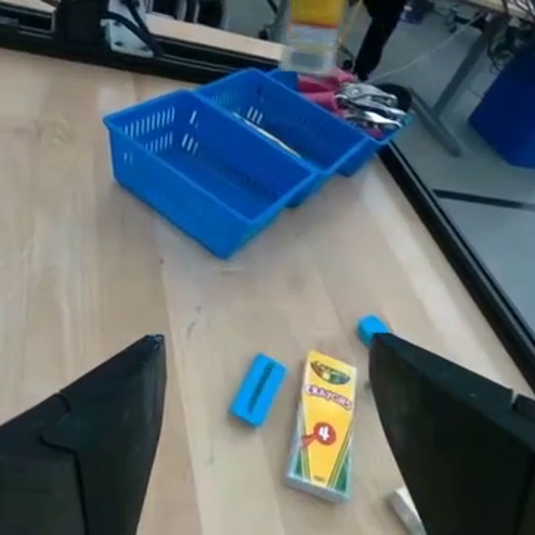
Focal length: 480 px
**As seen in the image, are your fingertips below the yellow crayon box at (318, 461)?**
no

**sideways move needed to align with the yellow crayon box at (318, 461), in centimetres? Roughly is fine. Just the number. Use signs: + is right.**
5

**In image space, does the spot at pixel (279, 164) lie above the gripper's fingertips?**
yes

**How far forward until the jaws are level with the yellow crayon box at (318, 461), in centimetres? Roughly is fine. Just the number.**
13

